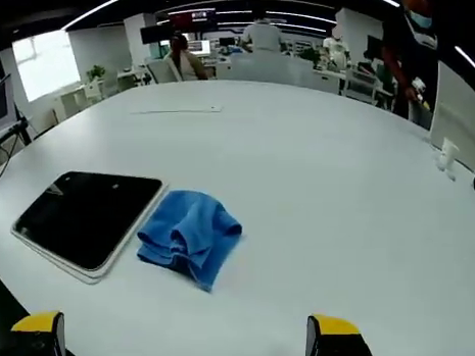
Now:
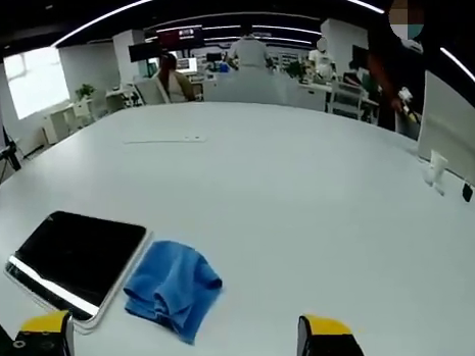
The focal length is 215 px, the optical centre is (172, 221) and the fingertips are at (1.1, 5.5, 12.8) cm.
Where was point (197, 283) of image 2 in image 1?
[215, 229]
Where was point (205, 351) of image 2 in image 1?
[223, 304]
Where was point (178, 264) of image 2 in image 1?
[196, 208]
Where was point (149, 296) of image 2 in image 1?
[164, 240]
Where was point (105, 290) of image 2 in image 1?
[116, 239]
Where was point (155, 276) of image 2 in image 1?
[171, 221]
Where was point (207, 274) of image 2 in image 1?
[226, 221]
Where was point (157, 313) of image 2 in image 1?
[174, 255]
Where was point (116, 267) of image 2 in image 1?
[129, 219]
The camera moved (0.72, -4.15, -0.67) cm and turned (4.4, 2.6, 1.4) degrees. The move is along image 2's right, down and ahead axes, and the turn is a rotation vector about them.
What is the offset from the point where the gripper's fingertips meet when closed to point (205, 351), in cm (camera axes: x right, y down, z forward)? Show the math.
In image 1: (223, 304)
Lens distortion: too large to triangulate
Depth by eye ≈ 16.8 cm
Right of the camera ≈ 3.0 cm
Down from the camera ≈ 11.8 cm
Offset = (right, down, depth) − fingertips = (3.0, 11.8, 16.8) − (1.1, 5.5, 12.8) = (1.9, 6.3, 4.0) cm
Would the fingertips close on that exact spot? no
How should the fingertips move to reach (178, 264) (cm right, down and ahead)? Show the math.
In image 1: (196, 208)
Lens distortion: small
Corrected for the turn = (196, 208) rotated by (-4.4, -2.6, -1.4) degrees = (186, 224)
Shift in y = 224 − 264 = -40 px
Pixels from centre = 224 − 221 = 3 px
Depth = (focal length × move down − pixels from centre × move ahead) ÷ shift = (215 × (-4.15) − 3 × (-0.67)) ÷ (-40) = (-892.25 − (-2.01)) ÷ (-40) = -890.24 ÷ (-40) = 22.3 cm
Right of the camera ≈ 0.6 cm
Down from the camera ≈ 4.6 cm
Offset = (right, down, depth) − fingertips = (0.6, 4.6, 22.3) − (1.1, 5.5, 12.8) = (-0.5, -0.9, 9.5) cm
Would the fingertips close on that exact spot? no
